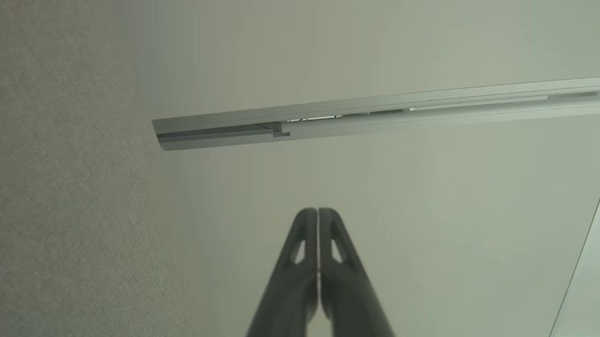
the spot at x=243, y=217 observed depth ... 32.3 in.
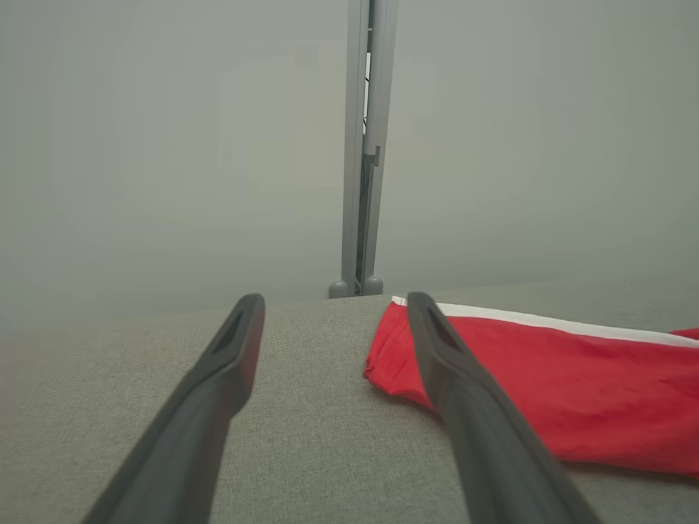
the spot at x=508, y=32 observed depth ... 23.9 in.
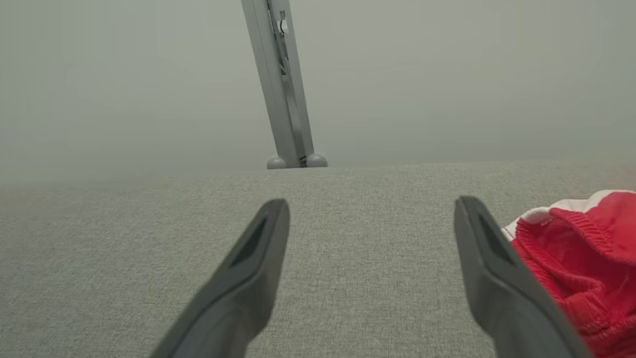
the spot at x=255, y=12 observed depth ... 27.4 in.
